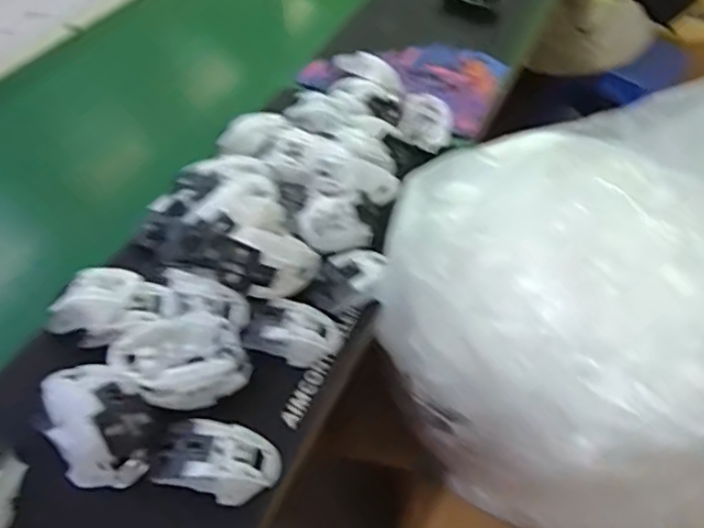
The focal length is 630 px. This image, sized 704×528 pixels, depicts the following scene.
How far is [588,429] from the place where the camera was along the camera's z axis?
557 mm

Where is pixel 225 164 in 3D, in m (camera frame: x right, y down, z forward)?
(-0.147, -0.115, 0.730)

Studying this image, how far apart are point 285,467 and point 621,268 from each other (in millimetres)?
387

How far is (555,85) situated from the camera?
177.5 cm

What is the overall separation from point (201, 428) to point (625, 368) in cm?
40.4

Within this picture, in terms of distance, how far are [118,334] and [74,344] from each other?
0.065 metres

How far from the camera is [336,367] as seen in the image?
25.90 inches

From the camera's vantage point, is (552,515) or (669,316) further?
(552,515)

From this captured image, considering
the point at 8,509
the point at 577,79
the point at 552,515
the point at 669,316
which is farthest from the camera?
the point at 577,79

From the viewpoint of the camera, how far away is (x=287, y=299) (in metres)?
0.675

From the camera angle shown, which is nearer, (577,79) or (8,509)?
(8,509)

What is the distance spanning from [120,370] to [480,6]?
91.5cm

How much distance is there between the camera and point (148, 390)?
58.3 cm

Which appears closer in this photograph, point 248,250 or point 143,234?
point 248,250

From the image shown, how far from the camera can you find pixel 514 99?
5.973 ft

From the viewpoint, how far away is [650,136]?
0.873 meters

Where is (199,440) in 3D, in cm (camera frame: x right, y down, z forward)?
(-13.6, 15.8, 56.5)

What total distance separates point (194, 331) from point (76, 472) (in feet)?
0.525

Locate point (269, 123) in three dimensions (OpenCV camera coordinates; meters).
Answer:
(-0.104, -0.177, 0.794)

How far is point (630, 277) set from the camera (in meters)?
0.635

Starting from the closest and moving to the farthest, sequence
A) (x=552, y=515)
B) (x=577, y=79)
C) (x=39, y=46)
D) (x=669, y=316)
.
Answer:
(x=669, y=316), (x=552, y=515), (x=39, y=46), (x=577, y=79)

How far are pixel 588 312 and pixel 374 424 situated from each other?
47.5 cm

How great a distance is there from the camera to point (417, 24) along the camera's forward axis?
1172 mm
